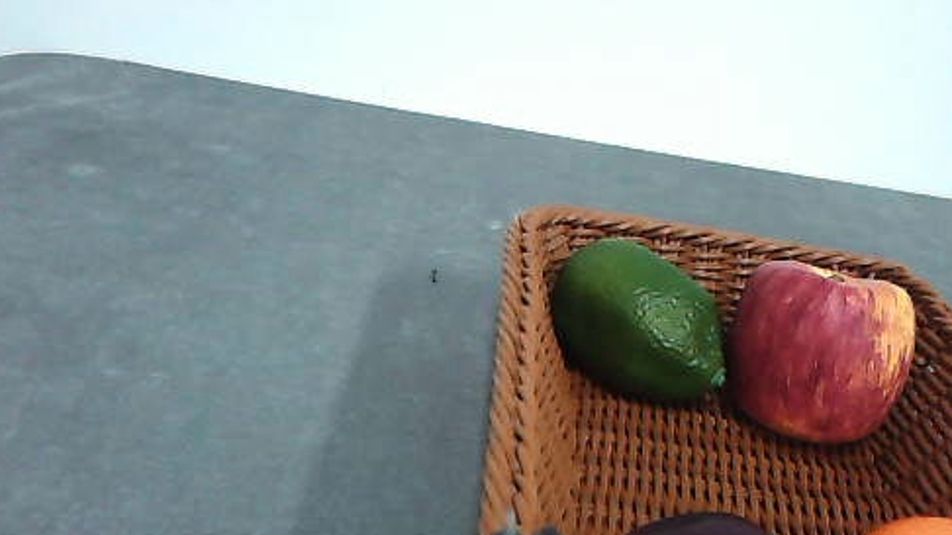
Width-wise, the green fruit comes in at 8 centimetres.
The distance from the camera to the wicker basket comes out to 34 centimetres.
